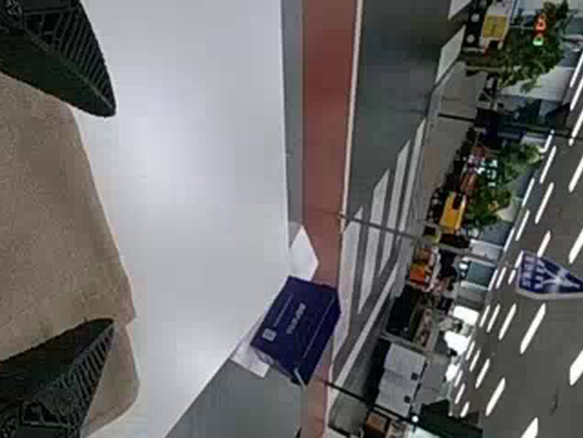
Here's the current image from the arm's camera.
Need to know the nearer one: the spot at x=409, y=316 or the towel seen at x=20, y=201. The closer one is the towel seen at x=20, y=201.
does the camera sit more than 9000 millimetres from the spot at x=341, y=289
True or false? False.
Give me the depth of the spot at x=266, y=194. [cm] Estimated at 67.3 centimetres.
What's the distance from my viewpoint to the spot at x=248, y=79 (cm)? Approximately 53.7 centimetres.
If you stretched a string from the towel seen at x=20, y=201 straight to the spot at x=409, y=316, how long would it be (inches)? Best guess: 379.8 inches.
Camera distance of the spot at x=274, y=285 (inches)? About 31.7 inches from the camera.
